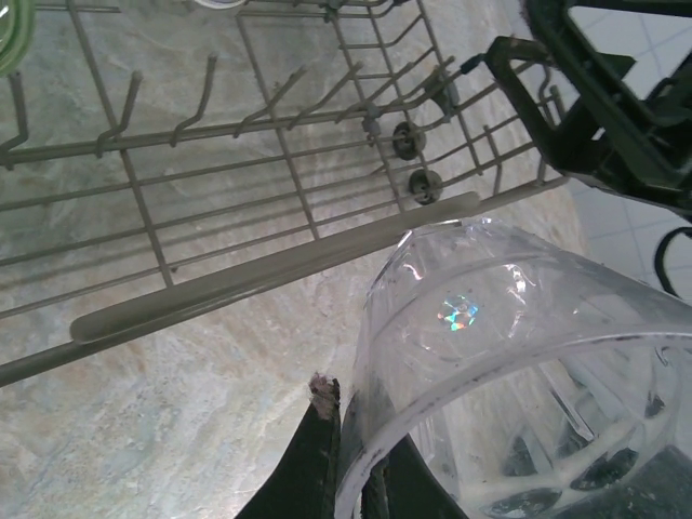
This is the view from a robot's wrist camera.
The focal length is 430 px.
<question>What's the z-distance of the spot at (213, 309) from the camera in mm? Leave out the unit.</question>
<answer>296</answer>
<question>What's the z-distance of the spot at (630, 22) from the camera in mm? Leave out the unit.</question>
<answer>527</answer>
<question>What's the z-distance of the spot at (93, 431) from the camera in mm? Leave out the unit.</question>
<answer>249</answer>
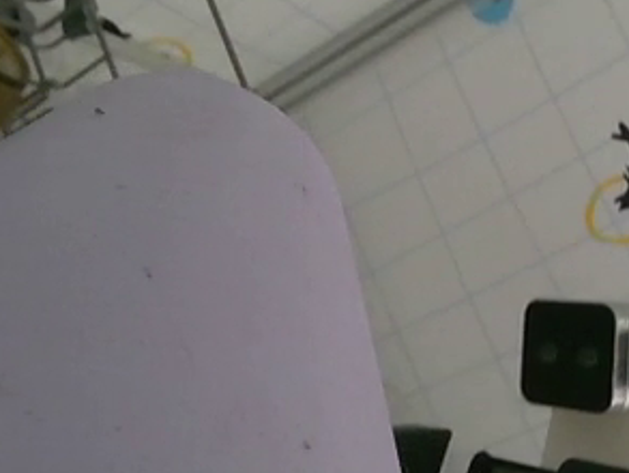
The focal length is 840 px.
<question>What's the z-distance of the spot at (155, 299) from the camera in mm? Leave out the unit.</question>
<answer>95</answer>
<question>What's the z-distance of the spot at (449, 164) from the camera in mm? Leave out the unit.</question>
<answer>882</answer>
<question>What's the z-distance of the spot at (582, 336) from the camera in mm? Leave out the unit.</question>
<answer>304</answer>
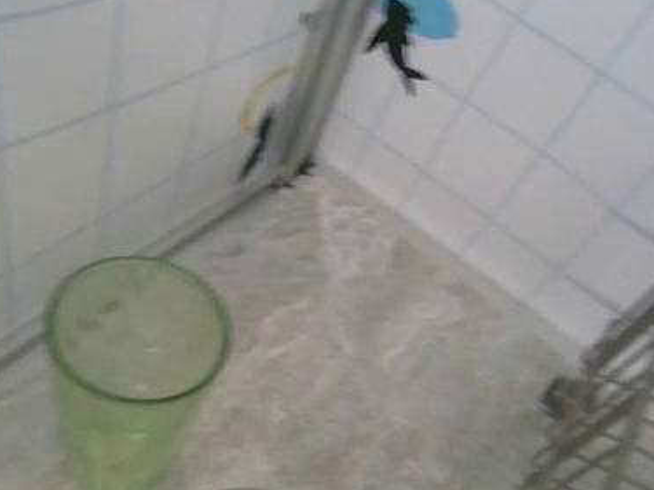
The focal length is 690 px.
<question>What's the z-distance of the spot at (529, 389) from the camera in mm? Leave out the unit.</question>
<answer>548</answer>
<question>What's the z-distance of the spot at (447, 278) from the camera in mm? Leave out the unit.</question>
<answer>608</answer>
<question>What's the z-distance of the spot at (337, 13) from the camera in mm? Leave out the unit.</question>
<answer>577</answer>
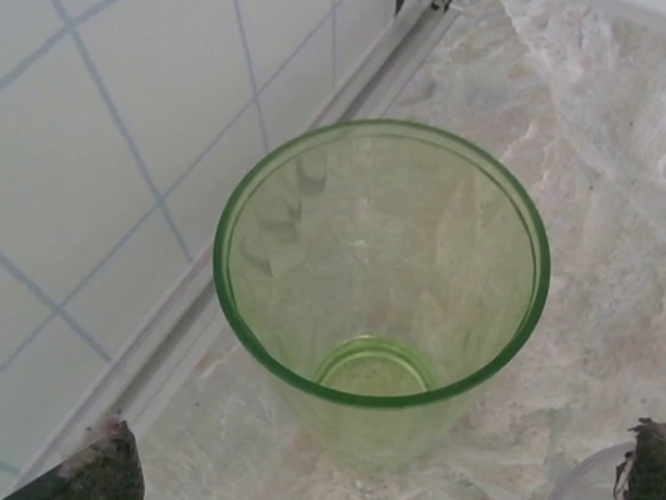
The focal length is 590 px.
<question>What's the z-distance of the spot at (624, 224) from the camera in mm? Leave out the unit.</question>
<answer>310</answer>
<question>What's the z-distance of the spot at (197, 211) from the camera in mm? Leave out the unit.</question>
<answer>332</answer>
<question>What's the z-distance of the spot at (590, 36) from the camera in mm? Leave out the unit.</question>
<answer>391</answer>
